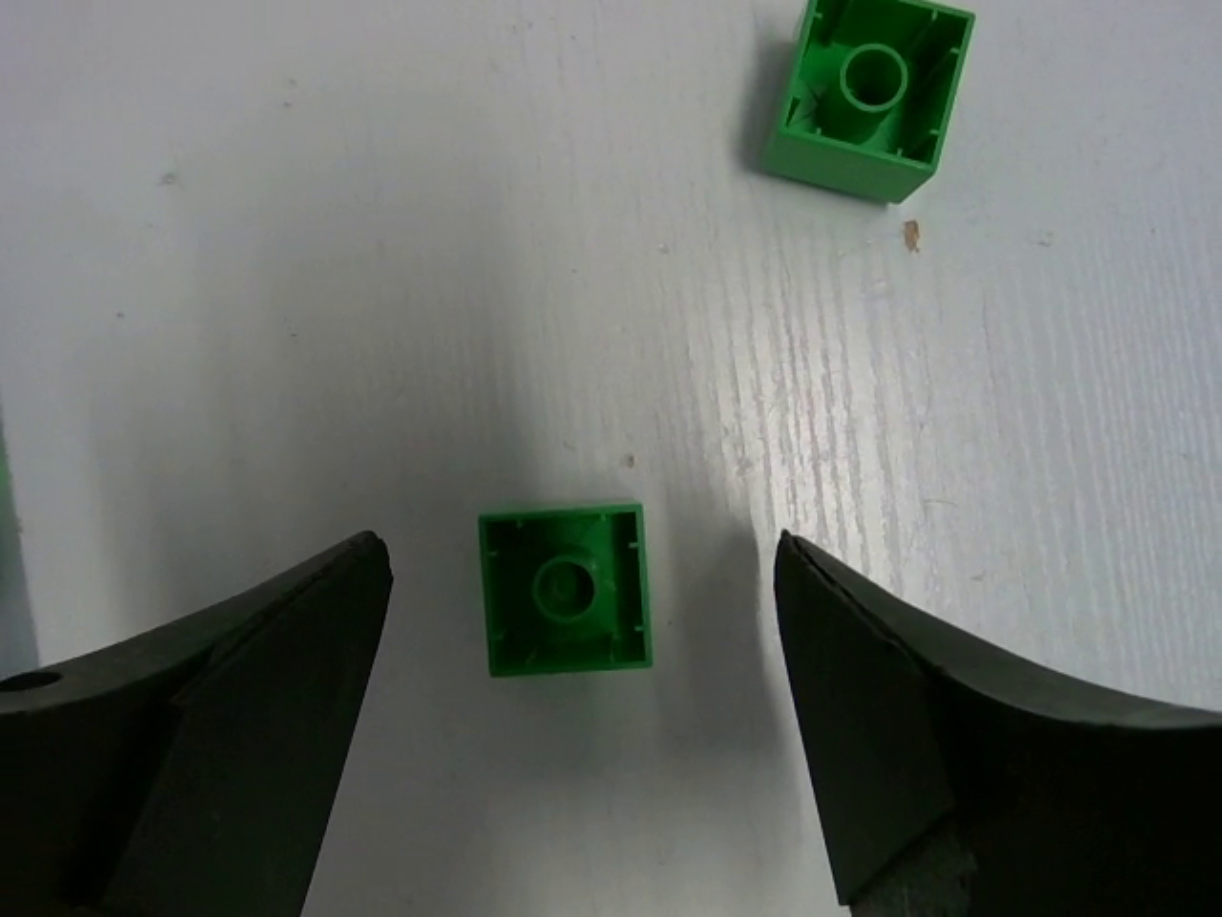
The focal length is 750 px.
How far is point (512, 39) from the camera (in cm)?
16.3
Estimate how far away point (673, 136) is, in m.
0.163
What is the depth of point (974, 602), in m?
0.164
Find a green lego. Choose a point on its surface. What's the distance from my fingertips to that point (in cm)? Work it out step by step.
Where the fingertips would meet: at (579, 553), depth: about 14.9 cm
Green lego: at (860, 132), depth: about 14.8 cm
Forward = object depth - fingertip depth = 14.8 - 14.9 = -0.1 cm
Right of the fingertips: about 5.6 cm
Down from the fingertips: about -8.4 cm
Total distance = sqrt(forward^2 + right^2 + down^2) = sqrt((-0.1)^2 + 5.6^2 + (-8.4)^2) = 10.1 cm
